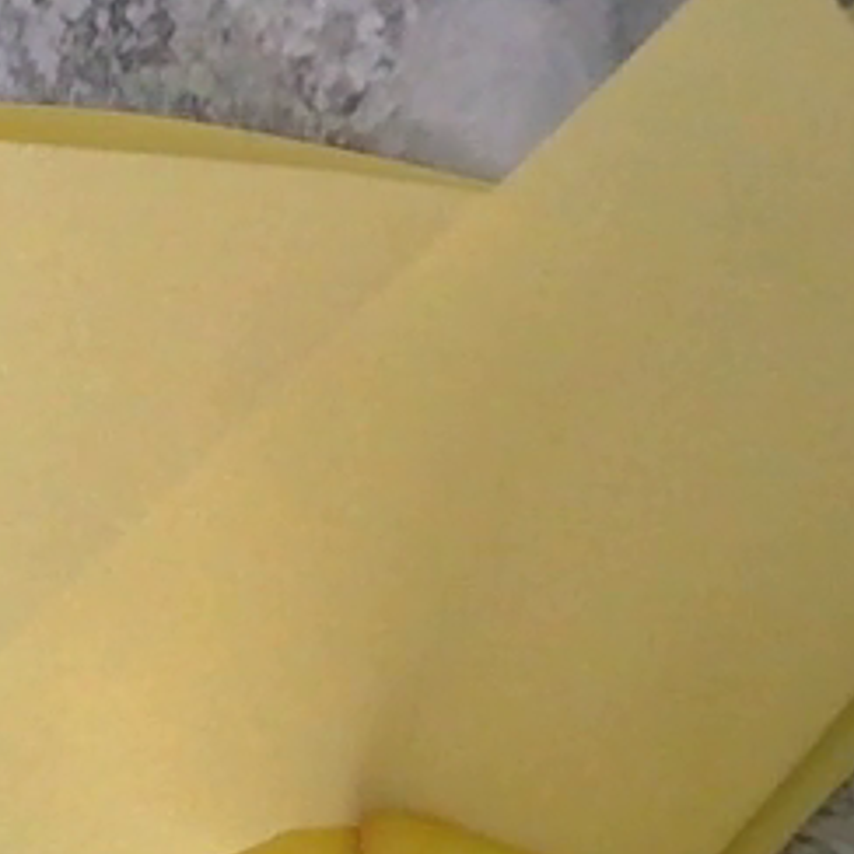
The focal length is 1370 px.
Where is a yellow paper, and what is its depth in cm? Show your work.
Location: (565, 544)
Opposite edges: (273, 396), (712, 853)
Size in the image = sqrt((712 - 273)**2 + (853 - 396)**2) = 634 px
Physical size ~ 3.6 cm
Depth = focal length * physical size / size in the image = 1370 * 3.6 / 634 = 7.8 cm
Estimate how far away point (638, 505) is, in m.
0.07
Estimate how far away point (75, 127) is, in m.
0.09
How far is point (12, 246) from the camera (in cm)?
9.2
